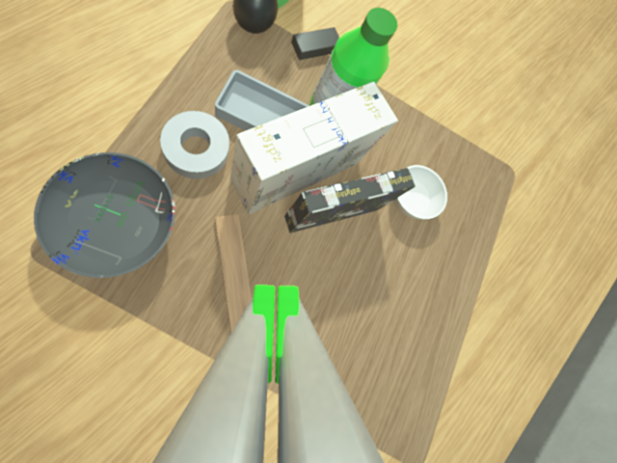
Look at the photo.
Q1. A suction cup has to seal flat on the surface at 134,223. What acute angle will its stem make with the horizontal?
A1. Roughly 90 degrees

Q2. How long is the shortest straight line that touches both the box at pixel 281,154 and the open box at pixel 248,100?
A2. Roughly 0.4 cm

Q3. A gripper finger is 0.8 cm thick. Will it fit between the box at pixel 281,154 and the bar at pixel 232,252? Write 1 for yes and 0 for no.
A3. 1

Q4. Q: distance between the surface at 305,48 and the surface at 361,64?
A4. Roughly 12.9 cm

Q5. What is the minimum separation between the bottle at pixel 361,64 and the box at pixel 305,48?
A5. Roughly 4.5 cm

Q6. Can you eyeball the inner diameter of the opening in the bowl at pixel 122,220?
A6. Roughly 11.6 cm

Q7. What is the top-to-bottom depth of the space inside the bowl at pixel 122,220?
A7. Roughly 2.5 cm

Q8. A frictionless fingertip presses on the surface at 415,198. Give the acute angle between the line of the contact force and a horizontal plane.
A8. Roughly 90 degrees

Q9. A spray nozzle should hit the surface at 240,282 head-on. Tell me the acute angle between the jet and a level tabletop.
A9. Roughly 90 degrees

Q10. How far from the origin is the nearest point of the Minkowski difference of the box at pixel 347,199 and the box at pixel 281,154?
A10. Roughly 1.9 cm

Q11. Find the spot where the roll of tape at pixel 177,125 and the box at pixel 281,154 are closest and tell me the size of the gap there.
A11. Roughly 1.6 cm

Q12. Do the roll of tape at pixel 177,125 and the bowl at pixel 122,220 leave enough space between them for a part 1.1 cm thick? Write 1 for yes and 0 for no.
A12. 1

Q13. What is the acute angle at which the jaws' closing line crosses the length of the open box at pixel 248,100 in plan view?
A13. Roughly 21 degrees

